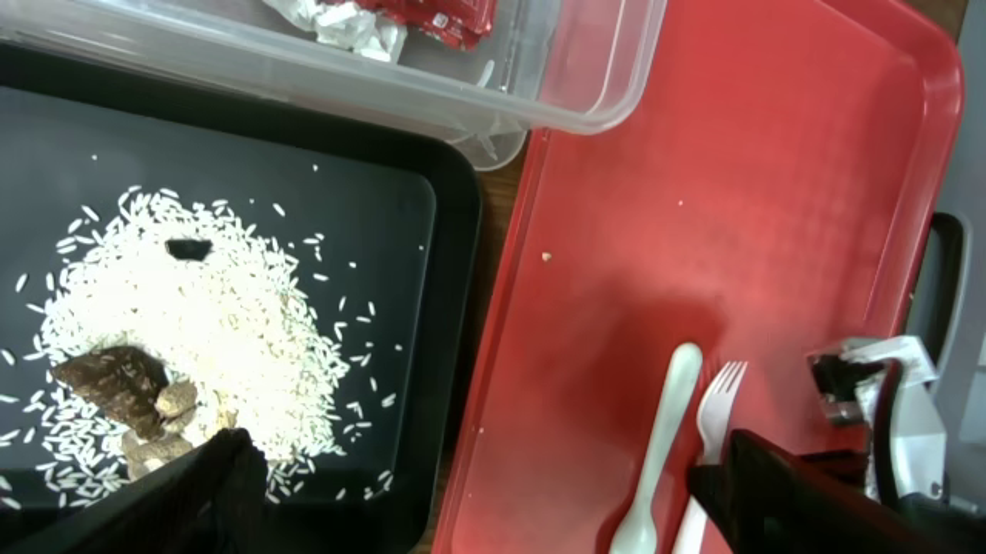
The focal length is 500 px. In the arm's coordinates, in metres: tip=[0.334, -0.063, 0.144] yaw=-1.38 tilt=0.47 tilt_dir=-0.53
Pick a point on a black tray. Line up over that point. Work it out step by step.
Black tray: at (108, 130)
Where the gripper would land: (388, 316)
Error right in the image ≈ -0.107 m
Error up in the image ≈ 0.079 m
Image right, in the arm's axes = (cos(yaw), sin(yaw)) = (cos(-1.38), sin(-1.38)) = (0.190, -0.982)
Image up, in the arm's axes = (-sin(yaw), cos(yaw)) = (0.982, 0.190)
Move = error right × image right + error up × image up = -0.107 × (0.190, -0.982) + 0.079 × (0.982, 0.190) = (0.057, 0.120) m
Target = tip + move = (0.334, -0.063) + (0.057, 0.120) = (0.391, 0.057) m
Length of the move = √(0.057² + 0.120²) = 0.133 m
Lined up to begin with (within 0.02 m)? 0.133 ≥ 0.02, so no
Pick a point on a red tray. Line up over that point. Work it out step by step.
Red tray: at (724, 217)
Where the gripper would land: (388, 316)
Error right in the image ≈ 0.200 m
Error up in the image ≈ 0.049 m
Image right, in the arm's axes = (cos(yaw), sin(yaw)) = (cos(-1.38), sin(-1.38)) = (0.190, -0.982)
Image up, in the arm's axes = (-sin(yaw), cos(yaw)) = (0.982, 0.190)
Move = error right × image right + error up × image up = 0.200 × (0.190, -0.982) + 0.049 × (0.982, 0.190) = (0.086, -0.187) m
Target = tip + move = (0.334, -0.063) + (0.086, -0.187) = (0.420, -0.250) m
Length of the move = √(0.086² + (-0.187)²) = 0.206 m
Lined up to begin with (within 0.02 m)? 0.206 ≥ 0.02, so no
